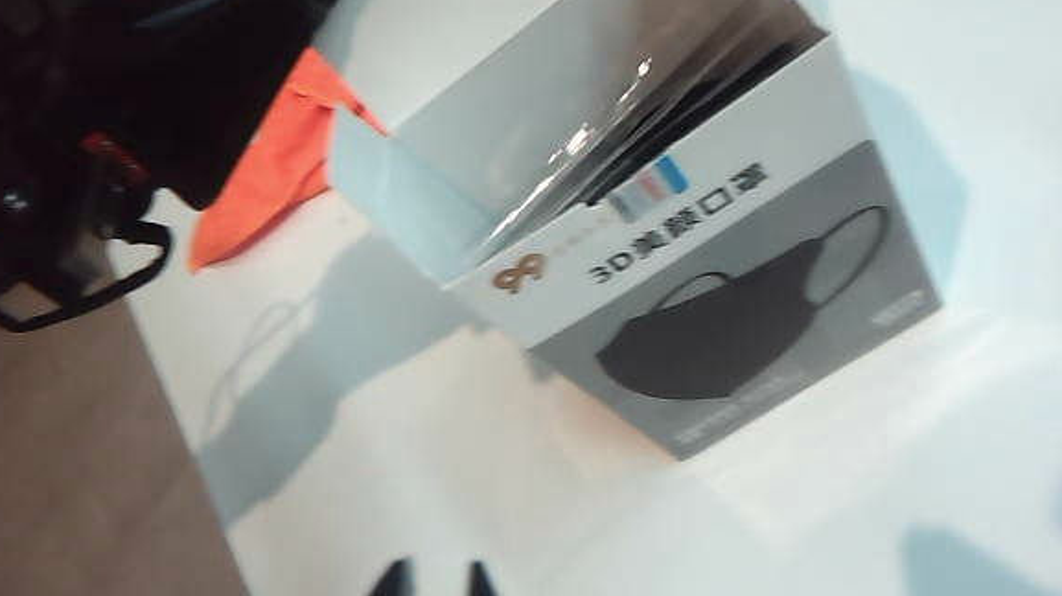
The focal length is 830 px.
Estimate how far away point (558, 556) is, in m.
0.363
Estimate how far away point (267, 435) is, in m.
0.505
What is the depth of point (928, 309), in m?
0.316
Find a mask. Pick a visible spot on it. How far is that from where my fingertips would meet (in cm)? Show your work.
Where the fingertips would meet: at (436, 580), depth ~ 9.6 cm
Mask: at (698, 348), depth ~ 28.5 cm
Ahead = object depth - fingertip depth = 28.5 - 9.6 = 18.9 cm
Right of the fingertips ~ 7.1 cm
Down from the fingertips ~ -0.5 cm
Total distance = sqrt(ahead**2 + right**2 + down**2) = sqrt(18.9**2 + 7.1**2 + (-0.5)**2) = 20.2 cm
